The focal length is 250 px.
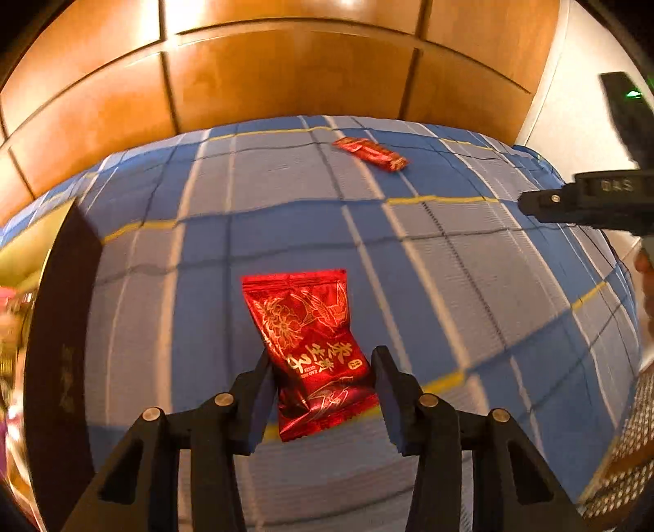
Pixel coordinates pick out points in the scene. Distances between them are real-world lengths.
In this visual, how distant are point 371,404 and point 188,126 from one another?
1.401 ft

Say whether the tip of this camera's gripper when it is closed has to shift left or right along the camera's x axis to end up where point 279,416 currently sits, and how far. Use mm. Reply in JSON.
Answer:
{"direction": "left", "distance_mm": 18}

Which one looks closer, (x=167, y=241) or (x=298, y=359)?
(x=298, y=359)

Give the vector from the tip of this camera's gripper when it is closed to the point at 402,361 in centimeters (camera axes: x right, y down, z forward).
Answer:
(4.3, 0.7, 0.0)

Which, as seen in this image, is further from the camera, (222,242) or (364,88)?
(364,88)

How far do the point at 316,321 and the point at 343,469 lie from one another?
0.073m

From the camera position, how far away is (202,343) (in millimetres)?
125

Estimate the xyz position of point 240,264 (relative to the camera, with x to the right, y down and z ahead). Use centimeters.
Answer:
(-5.5, -1.4, 15.8)

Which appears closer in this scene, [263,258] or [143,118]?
[263,258]

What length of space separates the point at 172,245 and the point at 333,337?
0.139 meters

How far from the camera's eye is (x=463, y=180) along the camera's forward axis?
252 mm

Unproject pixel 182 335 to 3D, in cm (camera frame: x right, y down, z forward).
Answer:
(-8.2, 2.9, 12.6)

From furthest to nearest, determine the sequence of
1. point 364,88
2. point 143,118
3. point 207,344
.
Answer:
point 364,88, point 143,118, point 207,344

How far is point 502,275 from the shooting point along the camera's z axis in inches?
6.89

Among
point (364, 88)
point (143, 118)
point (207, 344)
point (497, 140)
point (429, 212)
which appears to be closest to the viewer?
point (207, 344)

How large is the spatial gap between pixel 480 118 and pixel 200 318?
0.618 m

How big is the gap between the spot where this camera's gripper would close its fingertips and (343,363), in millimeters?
32

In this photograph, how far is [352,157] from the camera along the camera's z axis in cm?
24.5

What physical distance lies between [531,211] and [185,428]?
235mm

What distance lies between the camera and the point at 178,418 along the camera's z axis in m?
0.065

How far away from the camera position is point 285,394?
0.093 metres

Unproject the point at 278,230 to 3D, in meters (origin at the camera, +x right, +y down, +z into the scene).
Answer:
(-0.033, -0.040, 0.177)

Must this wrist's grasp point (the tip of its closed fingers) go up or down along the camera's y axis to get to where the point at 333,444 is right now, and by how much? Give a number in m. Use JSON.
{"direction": "down", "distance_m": 0.041}

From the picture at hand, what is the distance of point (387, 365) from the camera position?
9.5 cm

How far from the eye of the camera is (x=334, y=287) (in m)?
0.116

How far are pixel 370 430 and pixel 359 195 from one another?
181 mm

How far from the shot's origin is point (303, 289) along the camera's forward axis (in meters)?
0.110
